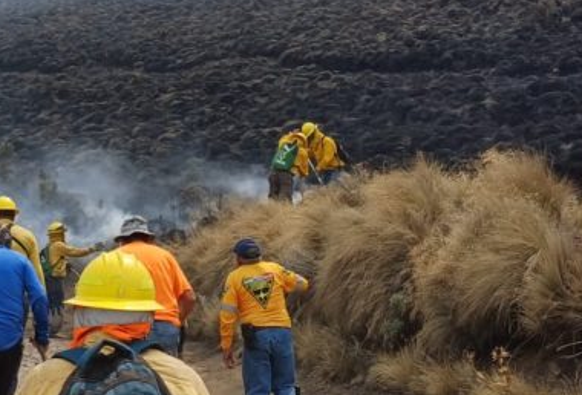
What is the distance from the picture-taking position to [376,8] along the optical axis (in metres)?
35.8

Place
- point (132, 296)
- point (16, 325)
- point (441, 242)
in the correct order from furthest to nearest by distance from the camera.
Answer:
point (441, 242) → point (16, 325) → point (132, 296)

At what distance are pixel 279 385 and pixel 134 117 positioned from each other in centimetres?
2484

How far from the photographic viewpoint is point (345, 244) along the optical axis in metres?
9.85

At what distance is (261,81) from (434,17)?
6.48 meters

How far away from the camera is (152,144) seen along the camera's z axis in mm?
27524

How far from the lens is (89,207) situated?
74.4 ft

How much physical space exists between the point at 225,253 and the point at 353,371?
406cm

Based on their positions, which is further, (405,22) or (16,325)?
(405,22)

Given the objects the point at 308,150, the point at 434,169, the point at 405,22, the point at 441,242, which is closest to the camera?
the point at 441,242

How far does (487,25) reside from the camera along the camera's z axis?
29058 millimetres

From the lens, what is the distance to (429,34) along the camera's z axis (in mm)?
29949

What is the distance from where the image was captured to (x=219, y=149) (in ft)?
84.4

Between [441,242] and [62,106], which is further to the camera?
[62,106]

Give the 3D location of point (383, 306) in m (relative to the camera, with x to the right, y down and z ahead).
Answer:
(0.88, 1.06, 9.09)

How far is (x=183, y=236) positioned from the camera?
1637 cm

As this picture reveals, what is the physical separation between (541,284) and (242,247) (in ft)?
7.88

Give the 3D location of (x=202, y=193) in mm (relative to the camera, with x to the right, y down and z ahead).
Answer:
(-1963, -87, 19800)

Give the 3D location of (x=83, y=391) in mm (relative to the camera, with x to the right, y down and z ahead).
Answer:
(-575, 536, 2460)

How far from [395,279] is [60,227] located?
5.62 meters

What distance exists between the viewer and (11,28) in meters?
50.7

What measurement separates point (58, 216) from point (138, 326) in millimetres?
20309
